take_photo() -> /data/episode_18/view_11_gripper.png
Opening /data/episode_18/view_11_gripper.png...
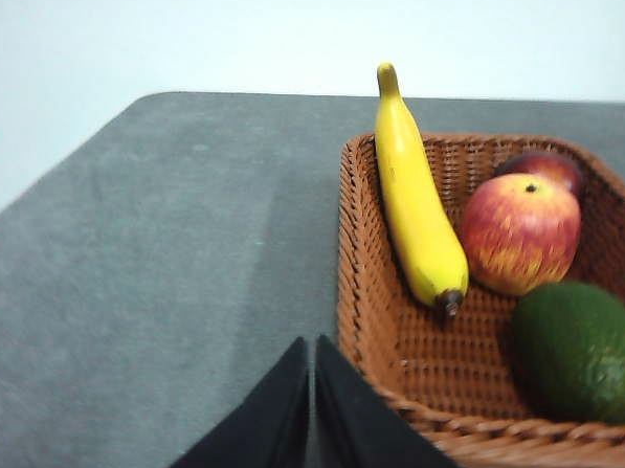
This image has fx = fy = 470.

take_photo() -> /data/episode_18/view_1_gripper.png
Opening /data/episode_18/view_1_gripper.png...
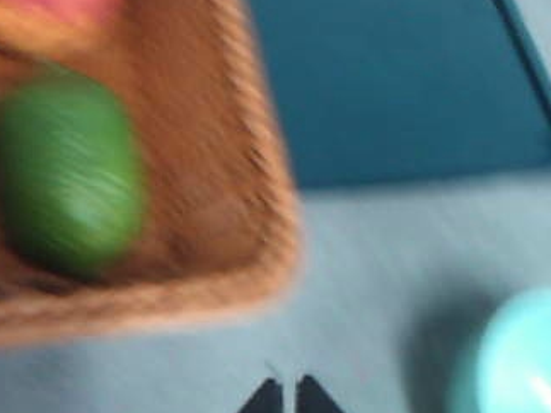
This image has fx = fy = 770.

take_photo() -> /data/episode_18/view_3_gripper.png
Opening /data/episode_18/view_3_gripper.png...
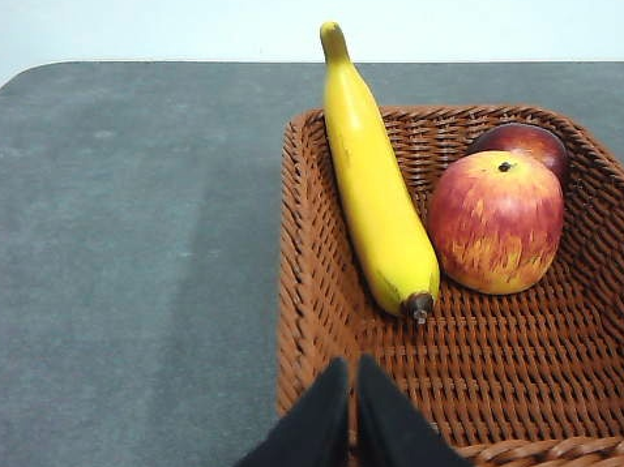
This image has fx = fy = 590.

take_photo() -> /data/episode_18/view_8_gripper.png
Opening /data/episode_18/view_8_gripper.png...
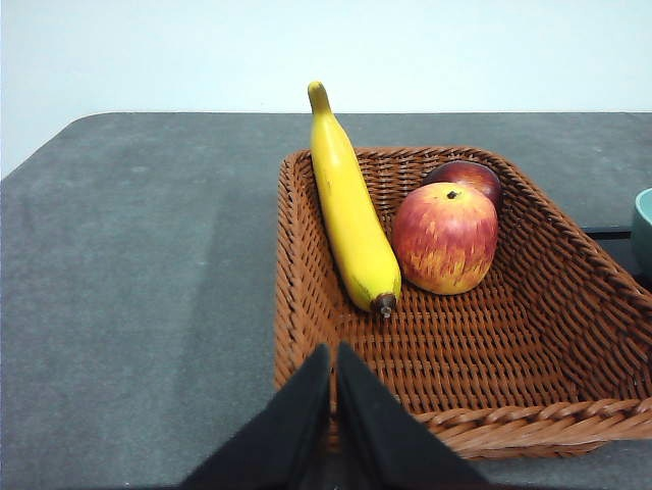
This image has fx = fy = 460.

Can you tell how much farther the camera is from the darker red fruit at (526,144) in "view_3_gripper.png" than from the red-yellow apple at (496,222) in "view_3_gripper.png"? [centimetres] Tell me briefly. The darker red fruit at (526,144) in "view_3_gripper.png" is farther by 6.0 centimeters.
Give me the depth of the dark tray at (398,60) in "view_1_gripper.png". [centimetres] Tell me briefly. Depth: 47.4 centimeters.
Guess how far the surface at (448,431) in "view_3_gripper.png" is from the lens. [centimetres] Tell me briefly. Roughly 24.6 centimeters.
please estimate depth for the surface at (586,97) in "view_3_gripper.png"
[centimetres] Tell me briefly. About 62.6 centimeters.
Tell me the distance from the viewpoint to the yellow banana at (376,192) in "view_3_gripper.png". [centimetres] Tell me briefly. 32.6 centimeters, roughly.
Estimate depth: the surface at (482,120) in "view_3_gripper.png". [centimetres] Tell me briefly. Roughly 42.1 centimeters from the viewpoint.
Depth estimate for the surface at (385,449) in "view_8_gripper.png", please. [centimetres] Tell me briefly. 7.4 centimeters.
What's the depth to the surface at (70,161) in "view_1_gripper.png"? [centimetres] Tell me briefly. The camera is 27.6 centimeters from the surface at (70,161) in "view_1_gripper.png".
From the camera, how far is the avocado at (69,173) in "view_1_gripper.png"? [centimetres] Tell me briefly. It's 27.5 centimeters away.
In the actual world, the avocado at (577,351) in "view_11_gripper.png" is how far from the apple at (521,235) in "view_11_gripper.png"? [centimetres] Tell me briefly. They're about 8.4 centimeters apart.
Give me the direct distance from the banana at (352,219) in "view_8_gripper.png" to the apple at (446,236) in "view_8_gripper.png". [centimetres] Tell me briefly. Roughly 6.7 centimeters.
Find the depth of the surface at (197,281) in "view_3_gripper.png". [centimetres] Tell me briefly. That's 35.2 centimeters.
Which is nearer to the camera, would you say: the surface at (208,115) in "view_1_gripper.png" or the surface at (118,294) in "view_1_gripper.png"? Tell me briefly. the surface at (118,294) in "view_1_gripper.png"
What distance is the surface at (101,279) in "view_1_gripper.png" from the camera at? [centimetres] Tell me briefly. The camera is 31.3 centimeters from the surface at (101,279) in "view_1_gripper.png".
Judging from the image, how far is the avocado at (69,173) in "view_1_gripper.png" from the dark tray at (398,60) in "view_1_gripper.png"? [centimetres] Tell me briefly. About 26.0 centimeters.
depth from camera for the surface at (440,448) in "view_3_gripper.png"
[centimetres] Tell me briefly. It's roughly 8.4 centimeters from the lens.
